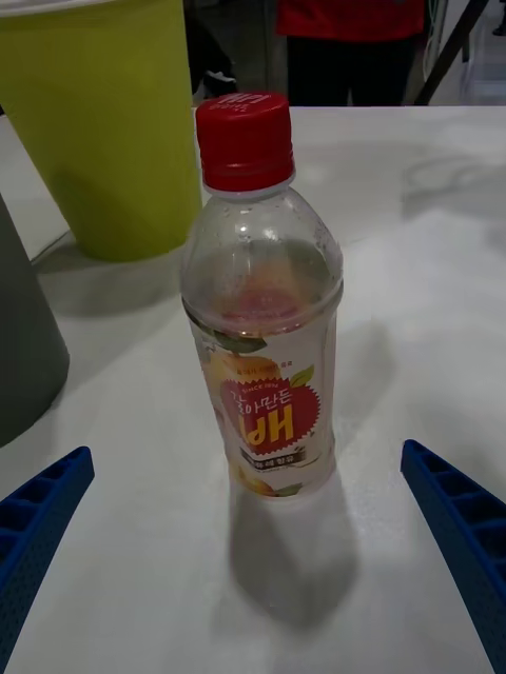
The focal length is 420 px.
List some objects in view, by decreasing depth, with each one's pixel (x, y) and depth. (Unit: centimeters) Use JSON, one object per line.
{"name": "yellow-green bucket", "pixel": [97, 95], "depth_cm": 34.0}
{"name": "dark gray container", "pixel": [34, 354], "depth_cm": 29.7}
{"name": "plastic bottle", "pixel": [261, 278], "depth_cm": 14.6}

